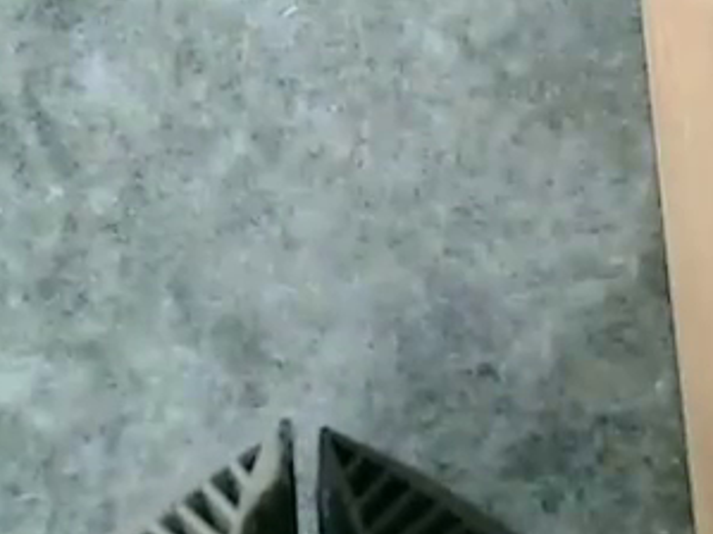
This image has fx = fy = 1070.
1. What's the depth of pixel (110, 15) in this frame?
Estimated at 166 mm.
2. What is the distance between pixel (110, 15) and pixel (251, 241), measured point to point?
The distance is about 43 mm.
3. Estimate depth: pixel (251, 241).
The depth is 153 mm.
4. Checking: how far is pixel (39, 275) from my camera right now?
158 mm.
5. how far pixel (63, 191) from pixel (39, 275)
Best guess: 13 mm.
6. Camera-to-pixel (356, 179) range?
152 mm from the camera.
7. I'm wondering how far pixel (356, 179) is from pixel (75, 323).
The distance is about 45 mm.
